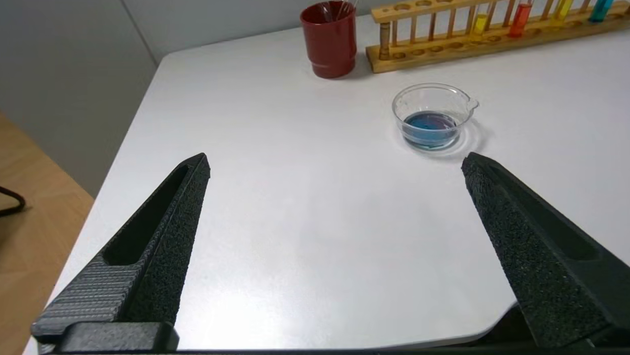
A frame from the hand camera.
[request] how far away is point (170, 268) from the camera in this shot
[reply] 3.5 in.
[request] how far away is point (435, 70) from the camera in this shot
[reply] 18.7 in.
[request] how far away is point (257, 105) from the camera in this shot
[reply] 19.2 in.
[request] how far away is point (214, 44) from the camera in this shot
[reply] 25.9 in.
